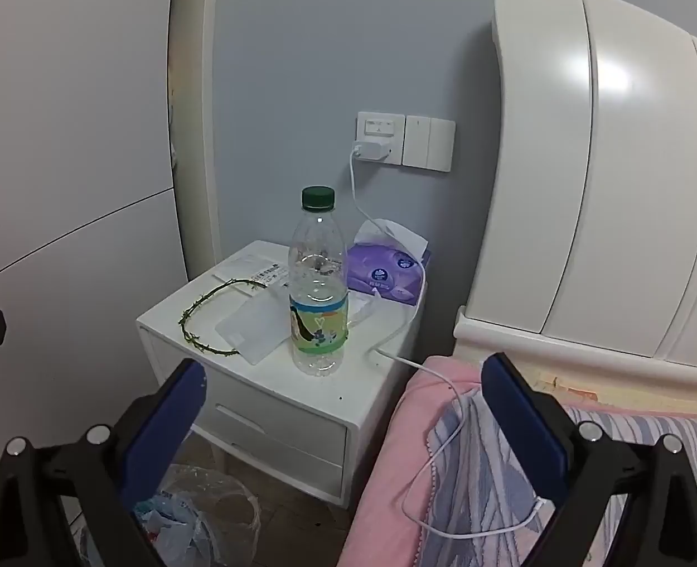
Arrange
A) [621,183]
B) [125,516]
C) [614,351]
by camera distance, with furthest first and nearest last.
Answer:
[614,351], [621,183], [125,516]

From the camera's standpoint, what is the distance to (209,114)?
60.8cm

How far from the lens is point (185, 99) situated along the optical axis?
58.4 cm

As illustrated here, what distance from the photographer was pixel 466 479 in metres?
0.289

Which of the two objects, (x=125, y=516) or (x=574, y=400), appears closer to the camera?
(x=125, y=516)

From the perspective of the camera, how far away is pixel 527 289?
402 millimetres

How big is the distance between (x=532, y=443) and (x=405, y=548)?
0.292 metres

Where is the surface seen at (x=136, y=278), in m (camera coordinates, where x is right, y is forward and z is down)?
(-0.421, 0.597, -0.007)

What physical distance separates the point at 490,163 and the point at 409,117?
0.148 metres

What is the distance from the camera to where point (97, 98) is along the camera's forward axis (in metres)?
0.398

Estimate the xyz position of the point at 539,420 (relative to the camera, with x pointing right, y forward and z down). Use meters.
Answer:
(0.048, 0.073, 0.035)

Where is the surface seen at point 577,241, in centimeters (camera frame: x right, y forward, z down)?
(28.0, 35.3, -4.8)

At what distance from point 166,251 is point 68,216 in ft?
0.820

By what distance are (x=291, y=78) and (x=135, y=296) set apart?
516mm

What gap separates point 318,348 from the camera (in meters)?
0.378

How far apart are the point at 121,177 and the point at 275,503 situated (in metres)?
0.783

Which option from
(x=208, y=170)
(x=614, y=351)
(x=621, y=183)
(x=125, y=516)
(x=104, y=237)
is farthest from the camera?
(x=208, y=170)

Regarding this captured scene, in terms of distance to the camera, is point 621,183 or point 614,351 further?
point 614,351

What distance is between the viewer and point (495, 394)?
9.8cm

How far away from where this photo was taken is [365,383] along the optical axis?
400 mm

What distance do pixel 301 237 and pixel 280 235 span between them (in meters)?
0.385

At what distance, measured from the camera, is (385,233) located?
1.724 feet

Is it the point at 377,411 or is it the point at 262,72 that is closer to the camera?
the point at 377,411
